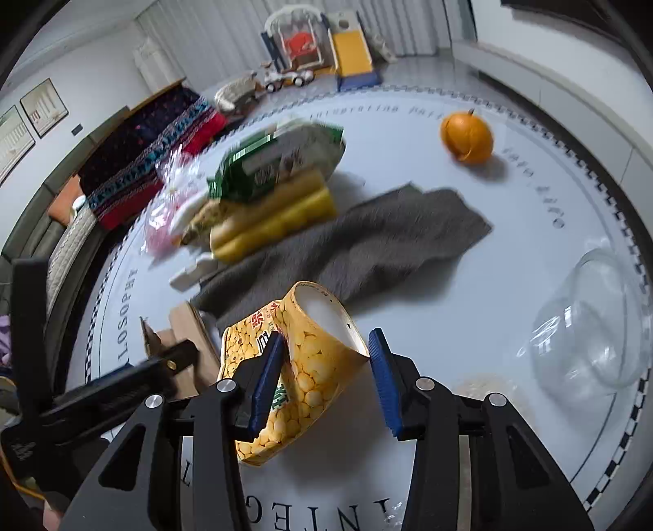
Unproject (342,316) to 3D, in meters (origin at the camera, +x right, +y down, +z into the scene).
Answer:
(0.009, 0.022, 0.136)

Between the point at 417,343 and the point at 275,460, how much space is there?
0.117m

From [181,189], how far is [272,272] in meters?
0.219

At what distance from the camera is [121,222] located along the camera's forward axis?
1309 mm

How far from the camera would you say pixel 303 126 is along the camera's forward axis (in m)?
0.162

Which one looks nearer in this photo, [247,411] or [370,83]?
[247,411]

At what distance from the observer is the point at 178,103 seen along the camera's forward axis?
1.156 m

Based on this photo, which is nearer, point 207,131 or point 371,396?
point 371,396

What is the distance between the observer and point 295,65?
211.9 centimetres

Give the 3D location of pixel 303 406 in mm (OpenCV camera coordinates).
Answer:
(-10, 57, 99)

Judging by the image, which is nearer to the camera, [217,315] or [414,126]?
[217,315]

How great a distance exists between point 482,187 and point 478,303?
12.4 centimetres

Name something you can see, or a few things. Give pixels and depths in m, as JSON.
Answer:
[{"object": "counter", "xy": [407, 286], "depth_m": 0.166}, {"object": "yellow snack bag", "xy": [304, 368], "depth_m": 0.102}]

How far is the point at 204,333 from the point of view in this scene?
184 mm

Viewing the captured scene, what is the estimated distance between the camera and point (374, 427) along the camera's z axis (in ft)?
0.405

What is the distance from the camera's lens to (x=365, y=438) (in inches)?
4.77

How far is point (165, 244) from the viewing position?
28.2cm

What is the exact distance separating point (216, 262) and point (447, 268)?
189mm
